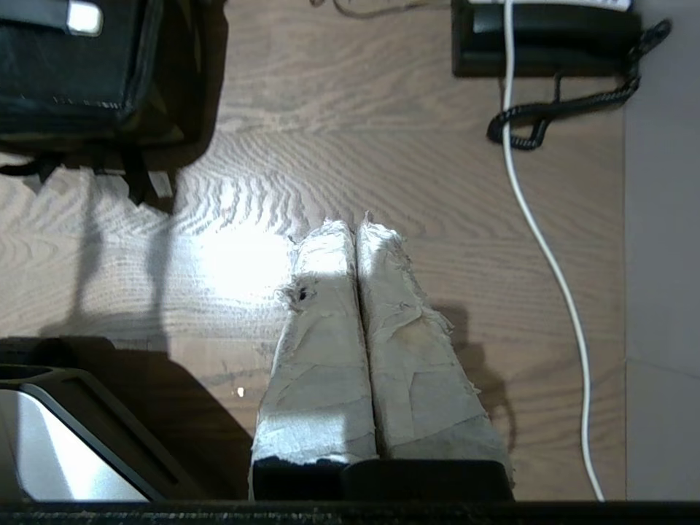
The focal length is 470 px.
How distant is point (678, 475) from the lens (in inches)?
21.21

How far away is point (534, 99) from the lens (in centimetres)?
62.1

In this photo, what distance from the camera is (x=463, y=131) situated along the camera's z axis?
0.623m

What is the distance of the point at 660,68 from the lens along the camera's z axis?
1.859 feet

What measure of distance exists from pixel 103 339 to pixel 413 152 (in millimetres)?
467

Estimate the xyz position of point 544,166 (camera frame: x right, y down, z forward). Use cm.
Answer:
(24.6, -12.2, 62.5)

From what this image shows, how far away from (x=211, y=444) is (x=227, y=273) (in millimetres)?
221

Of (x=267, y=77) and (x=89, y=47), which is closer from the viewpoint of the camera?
(x=89, y=47)

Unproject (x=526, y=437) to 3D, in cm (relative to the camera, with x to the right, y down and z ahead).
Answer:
(22.3, 22.3, 62.0)

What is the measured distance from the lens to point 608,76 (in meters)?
0.615

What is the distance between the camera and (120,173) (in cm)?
59.6

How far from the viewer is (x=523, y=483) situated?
24.54 inches

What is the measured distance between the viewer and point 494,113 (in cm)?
62.8

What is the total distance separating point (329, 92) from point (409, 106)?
105 mm

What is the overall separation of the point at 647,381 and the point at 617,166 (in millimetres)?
267

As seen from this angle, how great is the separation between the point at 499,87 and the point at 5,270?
68.4cm

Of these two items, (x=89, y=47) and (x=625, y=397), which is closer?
(x=89, y=47)

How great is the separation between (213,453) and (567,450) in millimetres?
452

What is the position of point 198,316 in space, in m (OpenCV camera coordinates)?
(-0.195, 0.070, 0.599)

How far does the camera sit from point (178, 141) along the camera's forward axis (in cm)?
57.0

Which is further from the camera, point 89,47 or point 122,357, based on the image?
point 122,357
